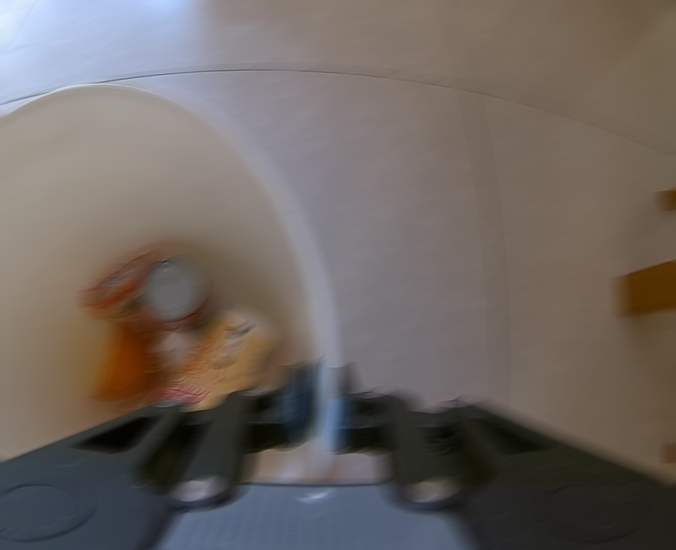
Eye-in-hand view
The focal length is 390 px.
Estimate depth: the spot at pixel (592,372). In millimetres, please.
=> 394
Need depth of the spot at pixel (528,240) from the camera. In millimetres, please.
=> 421
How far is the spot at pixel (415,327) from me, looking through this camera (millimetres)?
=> 392
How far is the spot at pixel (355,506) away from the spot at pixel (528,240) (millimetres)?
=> 434
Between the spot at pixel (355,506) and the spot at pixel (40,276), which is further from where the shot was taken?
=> spot at pixel (40,276)
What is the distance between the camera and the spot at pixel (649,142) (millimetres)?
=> 485
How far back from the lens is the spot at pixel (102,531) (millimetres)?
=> 41
